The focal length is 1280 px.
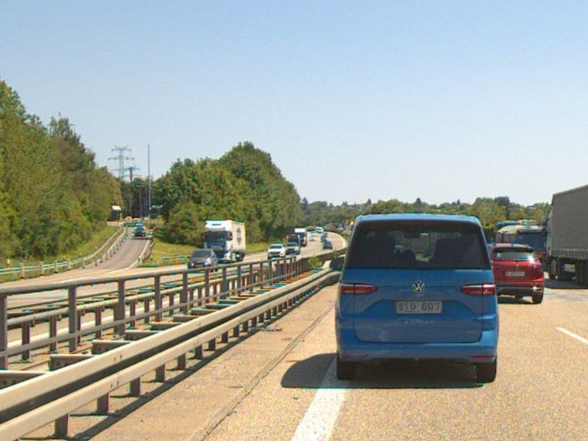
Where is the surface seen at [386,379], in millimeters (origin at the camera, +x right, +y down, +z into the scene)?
(1089, 1795, 15042)

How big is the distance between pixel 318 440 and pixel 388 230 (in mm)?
4065

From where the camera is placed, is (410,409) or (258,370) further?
(258,370)

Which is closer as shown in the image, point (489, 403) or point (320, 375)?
point (489, 403)

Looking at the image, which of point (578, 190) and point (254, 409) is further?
point (578, 190)

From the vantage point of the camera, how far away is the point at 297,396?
13.5 meters

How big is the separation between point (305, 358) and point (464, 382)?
3.74 meters

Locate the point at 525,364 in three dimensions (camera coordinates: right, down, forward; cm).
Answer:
(307, 183, 1671)

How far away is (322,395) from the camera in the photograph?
13.5 metres

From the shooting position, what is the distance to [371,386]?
1429 cm

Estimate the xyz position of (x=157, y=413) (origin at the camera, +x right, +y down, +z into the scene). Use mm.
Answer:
(-1190, 1624, 11388)

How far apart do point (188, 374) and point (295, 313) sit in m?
13.8

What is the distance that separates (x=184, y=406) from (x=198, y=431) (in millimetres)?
1594

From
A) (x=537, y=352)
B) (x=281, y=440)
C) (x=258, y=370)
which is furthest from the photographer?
(x=537, y=352)

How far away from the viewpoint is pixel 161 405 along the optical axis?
11976 mm

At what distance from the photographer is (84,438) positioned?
9.88 metres

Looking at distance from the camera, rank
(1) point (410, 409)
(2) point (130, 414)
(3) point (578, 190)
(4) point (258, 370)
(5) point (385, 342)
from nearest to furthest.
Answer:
(2) point (130, 414)
(1) point (410, 409)
(5) point (385, 342)
(4) point (258, 370)
(3) point (578, 190)

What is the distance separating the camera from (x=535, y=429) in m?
10.9

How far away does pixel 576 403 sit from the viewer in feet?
41.5

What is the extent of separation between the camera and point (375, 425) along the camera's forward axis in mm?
11155

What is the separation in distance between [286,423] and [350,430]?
2.49 feet

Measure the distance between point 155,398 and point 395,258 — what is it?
3178 millimetres

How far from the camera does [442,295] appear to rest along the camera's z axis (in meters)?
13.9
